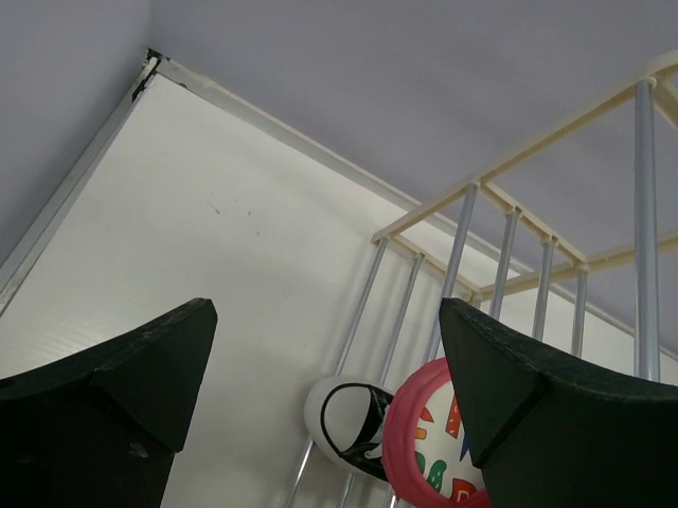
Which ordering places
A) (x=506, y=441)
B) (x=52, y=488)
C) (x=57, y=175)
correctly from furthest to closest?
(x=57, y=175)
(x=506, y=441)
(x=52, y=488)

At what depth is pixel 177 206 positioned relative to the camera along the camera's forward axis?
466mm

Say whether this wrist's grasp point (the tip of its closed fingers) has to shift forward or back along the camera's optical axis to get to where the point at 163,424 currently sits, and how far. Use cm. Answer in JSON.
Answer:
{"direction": "back", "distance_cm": 4.3}

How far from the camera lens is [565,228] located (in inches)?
23.78

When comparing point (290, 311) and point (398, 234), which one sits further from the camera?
point (398, 234)

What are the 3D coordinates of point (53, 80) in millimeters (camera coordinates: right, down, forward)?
(-241, -149, 341)

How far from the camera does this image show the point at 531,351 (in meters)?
0.092

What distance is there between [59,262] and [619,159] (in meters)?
0.611

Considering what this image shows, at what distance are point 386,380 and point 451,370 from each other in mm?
404

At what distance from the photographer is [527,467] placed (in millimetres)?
81

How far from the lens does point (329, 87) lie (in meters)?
0.502

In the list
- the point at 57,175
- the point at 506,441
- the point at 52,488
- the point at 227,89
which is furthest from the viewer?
the point at 227,89

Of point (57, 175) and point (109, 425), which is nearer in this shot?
point (109, 425)

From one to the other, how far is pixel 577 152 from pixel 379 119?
23.9cm

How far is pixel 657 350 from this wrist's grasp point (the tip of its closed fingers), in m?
0.160

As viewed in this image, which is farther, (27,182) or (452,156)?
(452,156)

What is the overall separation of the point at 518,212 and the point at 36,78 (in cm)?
44.9

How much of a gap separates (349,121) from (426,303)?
27.1cm

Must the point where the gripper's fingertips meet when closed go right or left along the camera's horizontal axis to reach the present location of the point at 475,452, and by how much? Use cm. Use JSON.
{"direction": "right", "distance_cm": 4.2}

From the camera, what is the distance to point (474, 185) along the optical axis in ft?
1.385

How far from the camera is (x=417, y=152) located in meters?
0.557

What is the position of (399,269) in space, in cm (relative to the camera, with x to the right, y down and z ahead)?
(8.1, 1.4, 58.4)

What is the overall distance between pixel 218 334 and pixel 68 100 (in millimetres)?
267

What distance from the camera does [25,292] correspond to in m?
0.377

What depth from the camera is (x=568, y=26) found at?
1.211 feet

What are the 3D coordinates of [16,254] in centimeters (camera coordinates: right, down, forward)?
(-31.0, -0.5, 38.9)

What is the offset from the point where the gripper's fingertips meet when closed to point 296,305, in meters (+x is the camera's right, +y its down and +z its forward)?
(-0.049, 0.038, 0.346)
